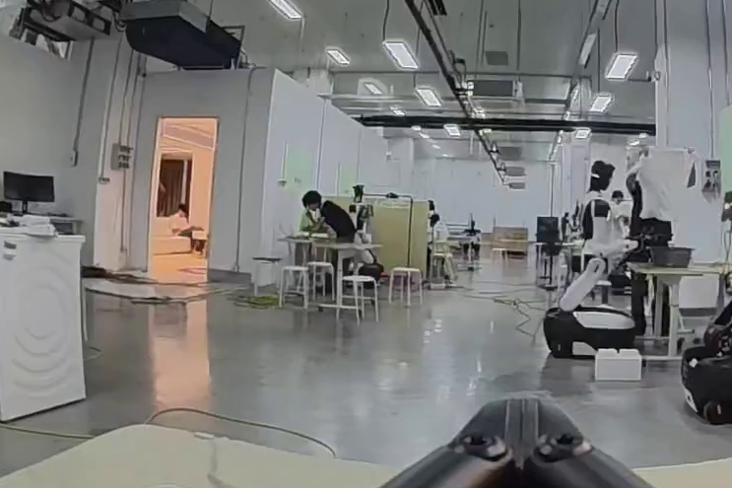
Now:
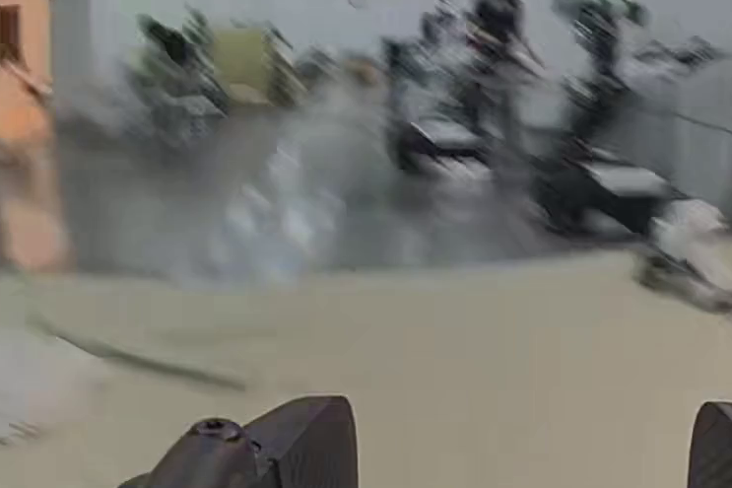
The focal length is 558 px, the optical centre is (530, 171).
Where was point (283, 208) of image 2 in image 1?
[435, 382]
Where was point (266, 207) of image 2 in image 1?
[418, 380]
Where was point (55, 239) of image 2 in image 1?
[204, 383]
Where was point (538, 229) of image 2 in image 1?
[687, 415]
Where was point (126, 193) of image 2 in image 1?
[283, 352]
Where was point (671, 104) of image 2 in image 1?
out of view
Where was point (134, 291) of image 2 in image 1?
[312, 464]
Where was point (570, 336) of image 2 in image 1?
out of view
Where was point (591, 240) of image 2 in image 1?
out of view
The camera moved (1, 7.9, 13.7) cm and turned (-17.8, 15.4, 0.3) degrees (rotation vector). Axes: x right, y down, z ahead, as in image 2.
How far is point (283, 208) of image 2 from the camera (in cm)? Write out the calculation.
In image 1: (435, 382)
Lens distortion: too large to triangulate
Depth by eye: about 321.8 cm
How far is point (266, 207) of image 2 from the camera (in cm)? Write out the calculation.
In image 1: (418, 380)
Lens distortion: too large to triangulate
Depth by eye: about 320.3 cm
